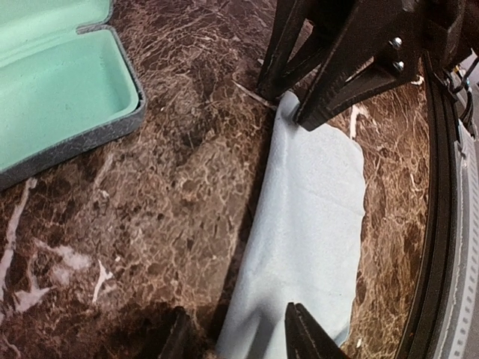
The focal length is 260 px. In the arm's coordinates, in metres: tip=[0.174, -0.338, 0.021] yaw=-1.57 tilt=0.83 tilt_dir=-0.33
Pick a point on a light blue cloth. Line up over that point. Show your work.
Light blue cloth: at (307, 224)
Where the gripper would land: (234, 314)
Gap right in the image ≈ 0.041 m
Gap up in the image ≈ 0.041 m
Image right, in the arm's axes = (cos(yaw), sin(yaw)) = (cos(-1.57), sin(-1.57)) = (0.001, -1.000)
Image up, in the arm's axes = (-sin(yaw), cos(yaw)) = (1.000, 0.001)
Move = gap right · image right + gap up · image up = 0.041 · (0.001, -1.000) + 0.041 · (1.000, 0.001) = (0.041, -0.041) m
Target = tip + move = (0.174, -0.338) + (0.041, -0.041) = (0.215, -0.379) m
Length of the move = √(0.041² + (-0.041)²) = 0.058 m
Lined up before moving (within 0.02 m)? 0.058 ≥ 0.02, so no
